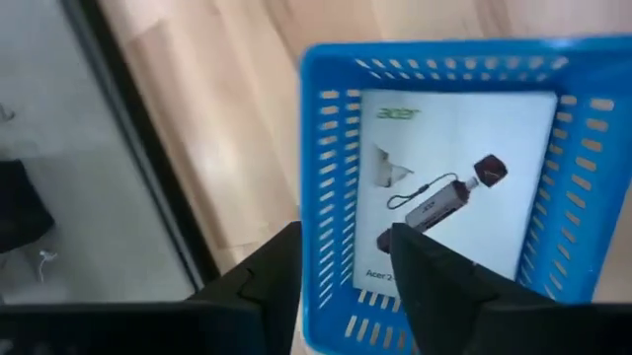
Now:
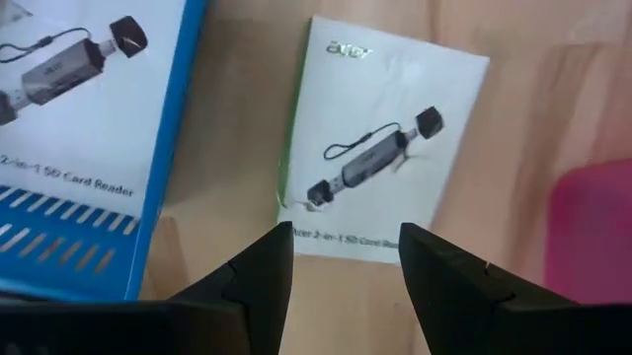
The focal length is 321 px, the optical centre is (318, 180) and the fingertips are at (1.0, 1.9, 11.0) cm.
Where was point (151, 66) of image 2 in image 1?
[511, 186]
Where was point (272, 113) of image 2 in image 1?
out of view
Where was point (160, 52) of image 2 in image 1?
[520, 172]
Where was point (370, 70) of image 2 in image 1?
out of view
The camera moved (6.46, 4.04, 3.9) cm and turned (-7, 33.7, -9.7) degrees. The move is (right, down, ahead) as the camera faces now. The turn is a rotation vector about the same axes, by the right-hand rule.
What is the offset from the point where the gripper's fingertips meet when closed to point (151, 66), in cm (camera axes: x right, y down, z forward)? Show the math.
Same point in image 1: (511, 186)
Lens distortion: small
Without the rotation = (511, 186) rotated by (7, -33.7, 9.7) degrees = (304, 161)
Disparity in x = 304 - 151 = 153 px
Pixels from centre = 304 - 318 = -14 px
Depth = (focal length * move right - pixels from centre * move ahead) / disparity = (321 * 6.46 - (-14) * 3.9) / 153 = (2073.66 - (-54.6)) / 153 = 2128.26 / 153 = 13.9 cm
Right of the camera = (x - centre x) * depth / focal length = (151 - 318) * 13.9 / 321 = -7.2 cm
Down from the camera = (y - centre y) * depth / focal length = (66 - 180) * 13.9 / 321 = -4.9 cm
Offset = (right, down, depth) - fingertips = (-7.2, -4.9, 13.9) - (1.0, 1.9, 11.0) = (-8.2, -6.8, 2.9) cm
Would closing now pinch that exact spot? no
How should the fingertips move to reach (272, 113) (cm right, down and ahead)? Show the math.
Same point in image 1: out of view, so can't triangulate
Estimated depth ≈ 16.2 cm
Right of the camera = (x - centre x) * depth / focal length = (272 - 318) * 16.2 / 321 = -2.3 cm
Down from the camera = (y - centre y) * depth / focal length = (113 - 180) * 16.2 / 321 = -3.4 cm
Offset = (right, down, depth) - fingertips = (-2.3, -3.4, 16.2) - (1.0, 1.9, 11.0) = (-3.3, -5.3, 5.2) cm
Would closing now pinch that exact spot? no
